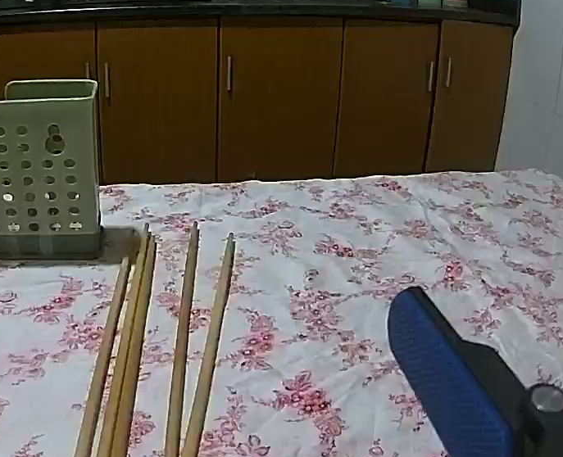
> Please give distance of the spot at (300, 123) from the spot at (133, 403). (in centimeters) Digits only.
147.3
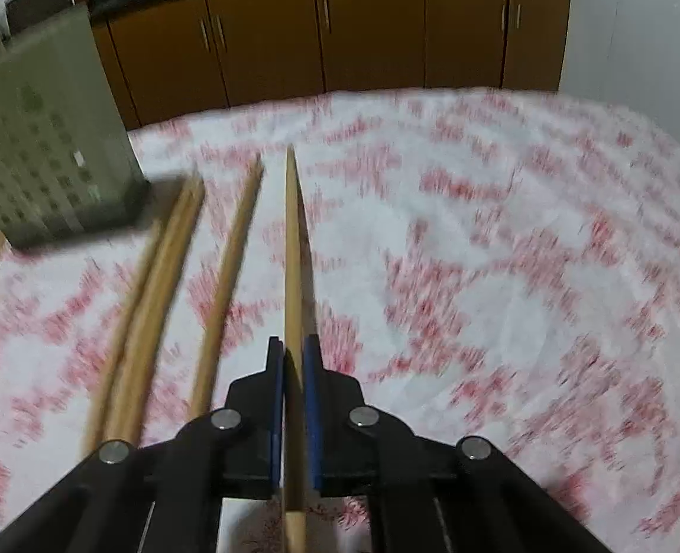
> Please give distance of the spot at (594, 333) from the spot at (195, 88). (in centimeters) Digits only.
141.7
